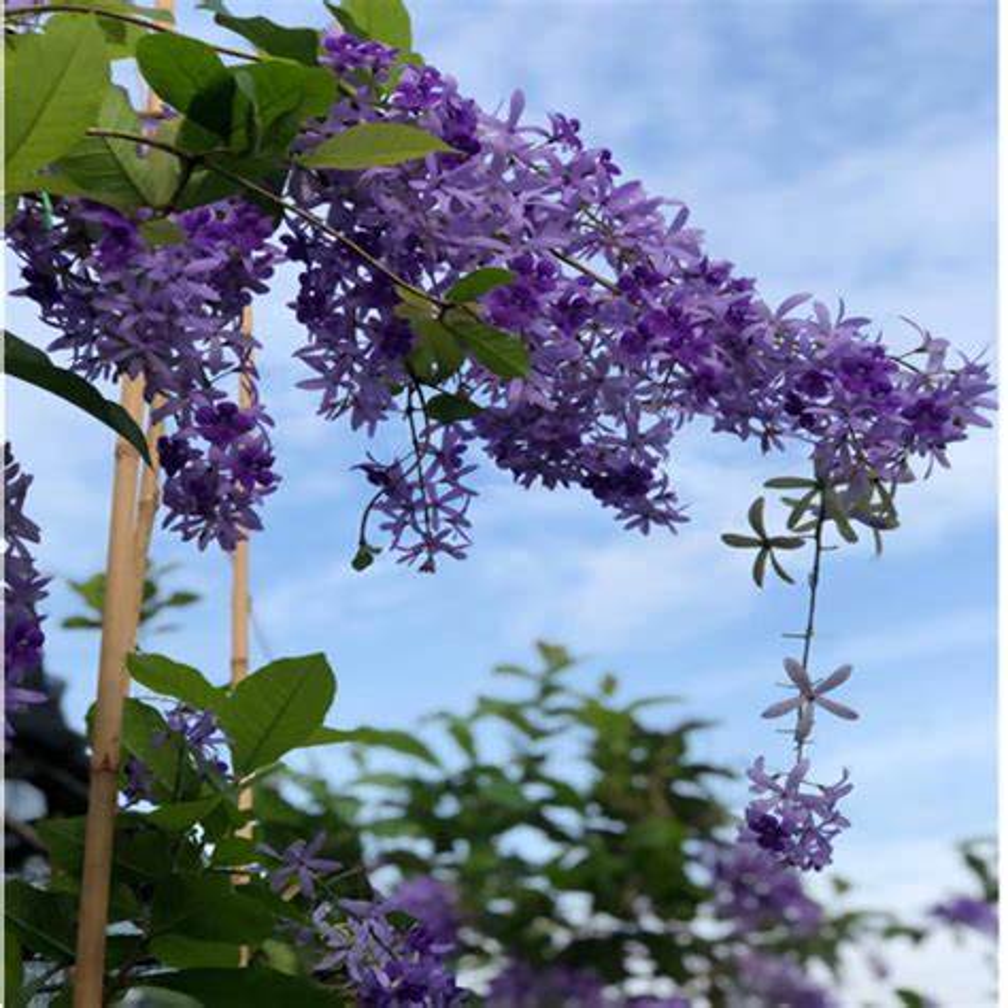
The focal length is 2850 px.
(1) How far is the small green leaflet at (373, 147) from me, looking through this camera? No need to be exact.
Solution: About 1113 mm
